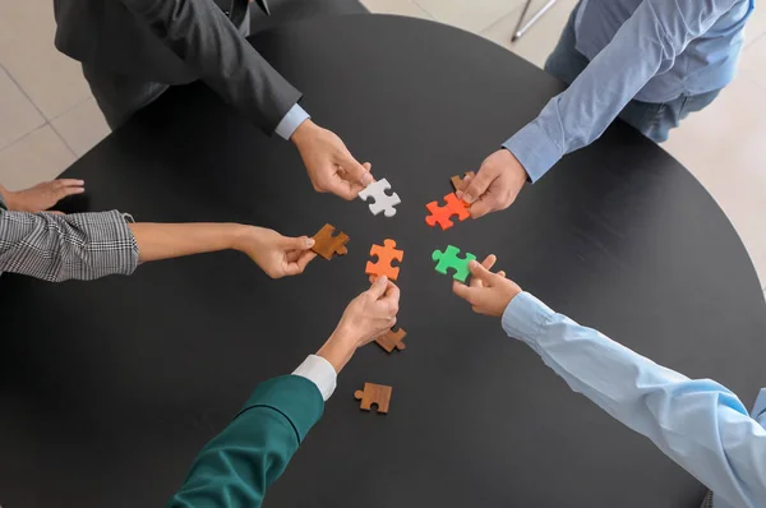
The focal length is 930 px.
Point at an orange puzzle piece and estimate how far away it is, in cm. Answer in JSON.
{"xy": [447, 212], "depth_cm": 135.6}
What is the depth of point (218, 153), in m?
1.398
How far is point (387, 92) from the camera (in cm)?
146.3
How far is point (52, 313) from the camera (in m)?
1.283
